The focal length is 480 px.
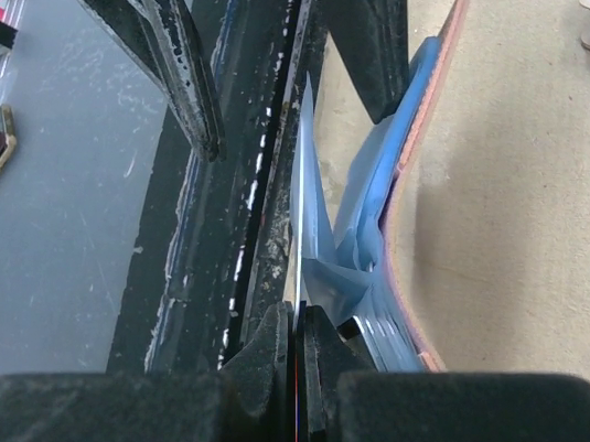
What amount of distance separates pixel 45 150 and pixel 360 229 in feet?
1.612

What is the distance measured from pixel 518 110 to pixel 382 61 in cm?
11.5

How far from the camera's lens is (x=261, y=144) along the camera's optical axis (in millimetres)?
315

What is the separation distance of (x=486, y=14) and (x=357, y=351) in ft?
0.658

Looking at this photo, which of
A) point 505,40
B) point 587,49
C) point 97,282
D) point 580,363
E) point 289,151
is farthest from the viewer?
point 97,282

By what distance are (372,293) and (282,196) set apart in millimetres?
196

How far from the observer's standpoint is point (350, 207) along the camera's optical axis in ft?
0.415

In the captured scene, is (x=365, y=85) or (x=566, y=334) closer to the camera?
(x=365, y=85)

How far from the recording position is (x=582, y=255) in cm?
18.9

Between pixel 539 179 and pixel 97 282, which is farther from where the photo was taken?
pixel 97 282

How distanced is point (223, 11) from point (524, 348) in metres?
0.313

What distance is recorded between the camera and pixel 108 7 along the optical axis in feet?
0.469

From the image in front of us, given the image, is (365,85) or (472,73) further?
(472,73)

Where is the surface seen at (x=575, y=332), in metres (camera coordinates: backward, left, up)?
(-0.185, -0.110, -0.044)

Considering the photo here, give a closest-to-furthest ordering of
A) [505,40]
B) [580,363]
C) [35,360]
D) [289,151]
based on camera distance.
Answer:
[580,363] < [505,40] < [289,151] < [35,360]

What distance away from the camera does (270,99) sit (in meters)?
0.319

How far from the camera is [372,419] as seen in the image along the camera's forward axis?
36mm

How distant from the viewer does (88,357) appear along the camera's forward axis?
1.232ft

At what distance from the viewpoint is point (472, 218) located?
22.0 centimetres

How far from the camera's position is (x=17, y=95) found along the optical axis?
0.603 m

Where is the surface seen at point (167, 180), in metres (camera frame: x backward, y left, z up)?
(-0.362, 0.096, 0.031)

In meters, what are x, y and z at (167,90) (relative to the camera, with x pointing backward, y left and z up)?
(-0.133, 0.036, 0.036)

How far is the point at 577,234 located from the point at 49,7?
660 mm
